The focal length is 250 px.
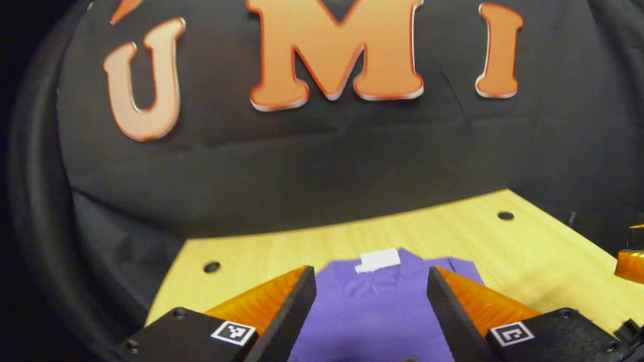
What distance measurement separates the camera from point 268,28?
387mm

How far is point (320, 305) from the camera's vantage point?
16.91 inches

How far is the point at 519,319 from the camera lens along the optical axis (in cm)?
6.0

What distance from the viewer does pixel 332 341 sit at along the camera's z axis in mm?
339

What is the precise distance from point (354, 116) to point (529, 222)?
608mm

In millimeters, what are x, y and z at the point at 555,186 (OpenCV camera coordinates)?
(815, 29, 570)

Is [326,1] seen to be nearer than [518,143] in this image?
Yes

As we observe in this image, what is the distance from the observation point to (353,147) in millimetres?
539

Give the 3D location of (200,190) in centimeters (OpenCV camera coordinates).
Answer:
(-32.5, 3.0, 58.9)

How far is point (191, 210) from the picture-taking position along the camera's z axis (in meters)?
0.627

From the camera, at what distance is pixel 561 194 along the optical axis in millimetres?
567

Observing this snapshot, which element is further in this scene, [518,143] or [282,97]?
[518,143]

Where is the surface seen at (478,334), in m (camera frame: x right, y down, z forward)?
(0.055, 0.069, 0.062)

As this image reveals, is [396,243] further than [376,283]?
Yes

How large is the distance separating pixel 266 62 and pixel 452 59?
0.390 metres

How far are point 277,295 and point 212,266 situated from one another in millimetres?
604

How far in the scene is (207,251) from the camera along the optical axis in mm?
669

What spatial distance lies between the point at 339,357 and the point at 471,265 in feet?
1.143

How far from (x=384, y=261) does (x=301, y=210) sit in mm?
259

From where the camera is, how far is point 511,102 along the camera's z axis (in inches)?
18.23

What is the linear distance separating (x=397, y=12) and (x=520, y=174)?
2.161 feet
